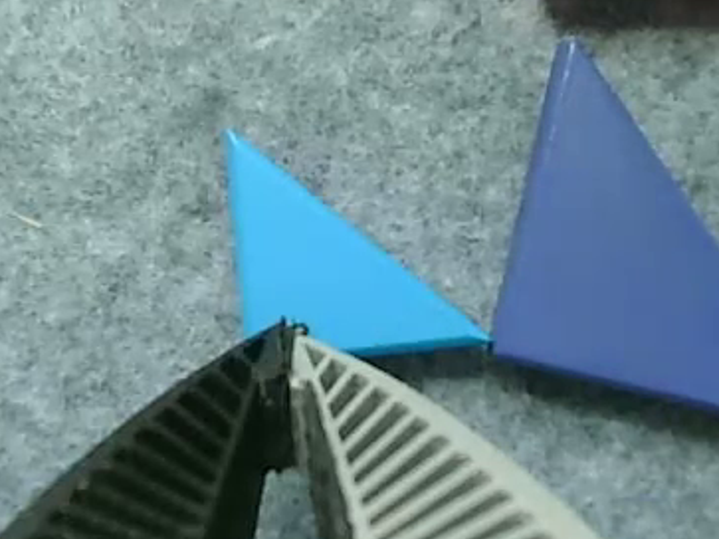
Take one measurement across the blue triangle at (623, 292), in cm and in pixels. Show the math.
True span ≈ 3.0 cm
Opposite edges: (524, 360), (709, 234)
Apparent span = √((709 - 524)² + (360 - 234)²) = 224 px
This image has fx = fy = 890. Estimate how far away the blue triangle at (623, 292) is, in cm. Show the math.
Depth = focal length × true span / apparent span = 890 × 3.0 / 224 = 11.9 cm
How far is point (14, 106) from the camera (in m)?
0.140
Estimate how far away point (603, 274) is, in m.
0.123
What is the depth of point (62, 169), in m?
0.139
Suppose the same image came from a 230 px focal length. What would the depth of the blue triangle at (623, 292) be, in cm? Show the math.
Depth = focal length × true span / apparent span = 230 × 3.0 / 224 = 3.1 cm
